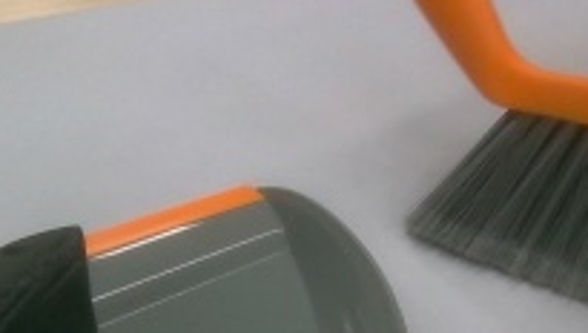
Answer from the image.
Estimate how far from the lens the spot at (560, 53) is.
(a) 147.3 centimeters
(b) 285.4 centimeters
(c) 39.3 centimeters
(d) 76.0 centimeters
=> c
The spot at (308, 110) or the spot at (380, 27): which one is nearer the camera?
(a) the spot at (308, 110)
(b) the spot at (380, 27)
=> a
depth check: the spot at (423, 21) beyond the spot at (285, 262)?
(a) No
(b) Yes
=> b
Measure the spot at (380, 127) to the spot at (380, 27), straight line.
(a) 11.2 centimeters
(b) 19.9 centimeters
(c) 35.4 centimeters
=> a
